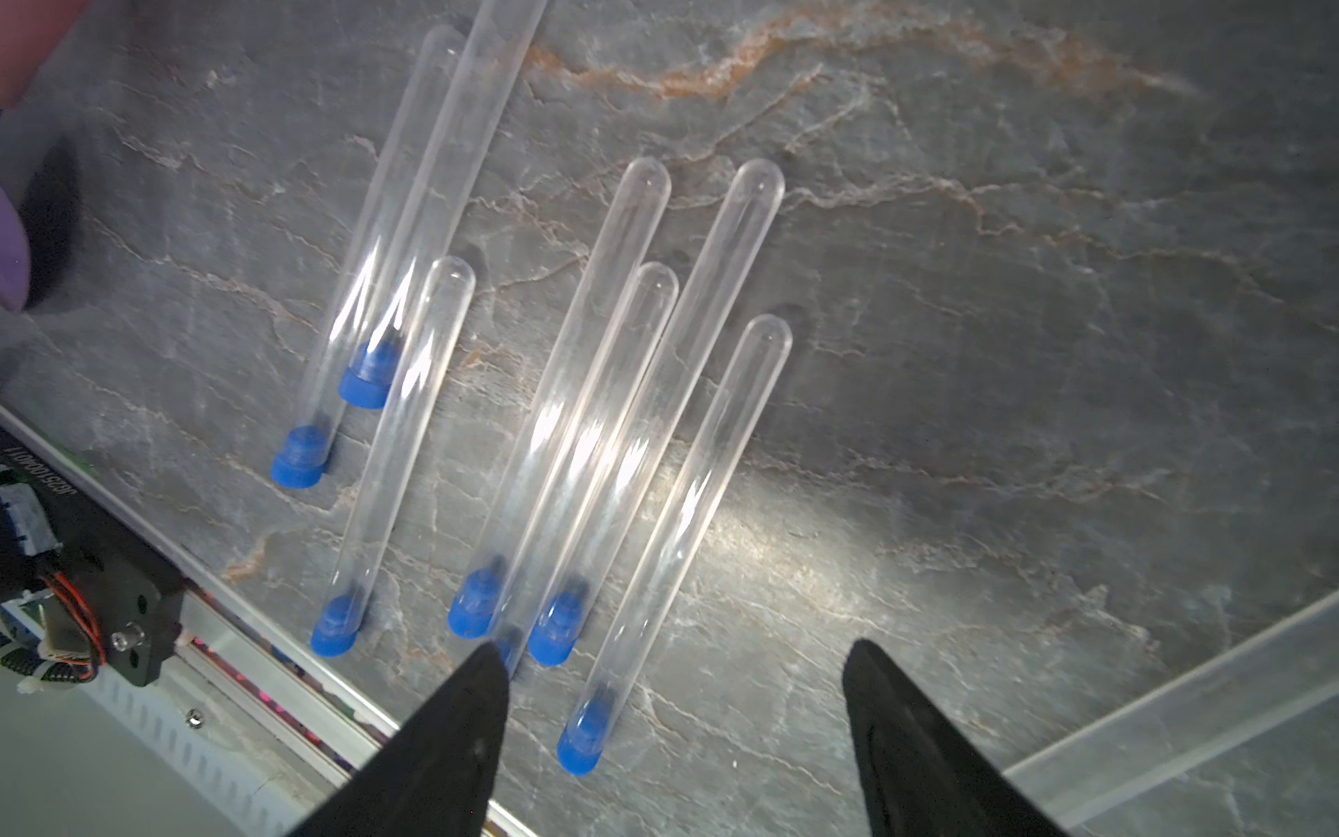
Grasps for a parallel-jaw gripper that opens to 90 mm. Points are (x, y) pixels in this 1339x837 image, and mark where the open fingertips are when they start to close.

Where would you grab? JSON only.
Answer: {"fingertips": [[280, 430], [349, 475]]}

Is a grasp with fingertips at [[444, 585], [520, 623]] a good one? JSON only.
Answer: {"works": true}

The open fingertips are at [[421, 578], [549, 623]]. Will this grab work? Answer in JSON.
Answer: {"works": false, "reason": "blocked"}

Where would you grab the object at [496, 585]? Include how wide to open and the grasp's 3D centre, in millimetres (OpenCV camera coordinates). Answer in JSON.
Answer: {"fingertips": [[463, 659], [512, 531]], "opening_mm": 59, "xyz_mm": [-69, 66, 174]}

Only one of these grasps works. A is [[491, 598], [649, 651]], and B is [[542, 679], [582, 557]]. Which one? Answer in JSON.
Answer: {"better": "B", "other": "blocked"}

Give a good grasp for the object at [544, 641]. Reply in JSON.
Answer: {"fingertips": [[523, 583], [604, 661]]}

